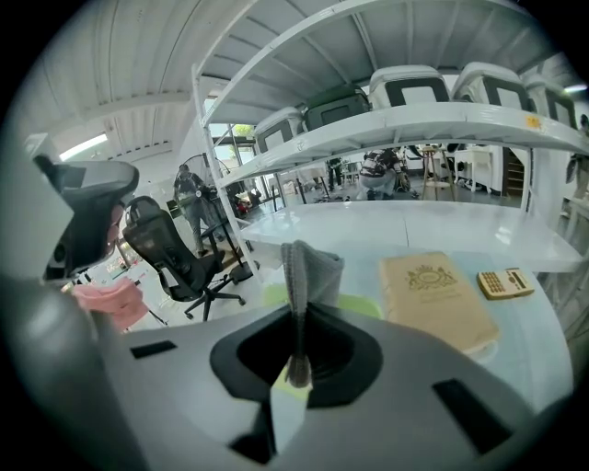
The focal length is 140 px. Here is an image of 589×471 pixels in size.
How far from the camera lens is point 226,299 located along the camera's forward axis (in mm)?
1251

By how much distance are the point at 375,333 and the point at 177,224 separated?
370.8cm

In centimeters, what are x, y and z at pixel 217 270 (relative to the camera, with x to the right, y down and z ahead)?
(-72.2, 33.2, 108.4)

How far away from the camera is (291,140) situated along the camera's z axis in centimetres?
41.5

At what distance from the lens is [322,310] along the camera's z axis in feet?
0.288

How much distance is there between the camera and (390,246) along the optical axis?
0.396 metres

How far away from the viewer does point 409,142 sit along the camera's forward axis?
1.941 feet

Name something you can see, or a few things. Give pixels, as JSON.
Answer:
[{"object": "folded grey cloth", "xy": [313, 267]}]

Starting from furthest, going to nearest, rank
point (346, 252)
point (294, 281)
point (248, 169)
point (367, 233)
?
point (248, 169)
point (367, 233)
point (346, 252)
point (294, 281)

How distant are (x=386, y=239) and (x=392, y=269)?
23.1 centimetres

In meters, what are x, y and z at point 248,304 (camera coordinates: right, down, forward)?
(-0.475, 0.661, 1.160)

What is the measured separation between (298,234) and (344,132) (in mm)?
465

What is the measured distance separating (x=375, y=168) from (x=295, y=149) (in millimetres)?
2070

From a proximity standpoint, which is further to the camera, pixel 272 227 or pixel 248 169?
pixel 272 227

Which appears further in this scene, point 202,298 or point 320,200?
point 320,200

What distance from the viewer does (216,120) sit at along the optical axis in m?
0.662

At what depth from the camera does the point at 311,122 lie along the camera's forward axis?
0.514 metres

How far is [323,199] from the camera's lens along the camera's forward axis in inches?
105.22
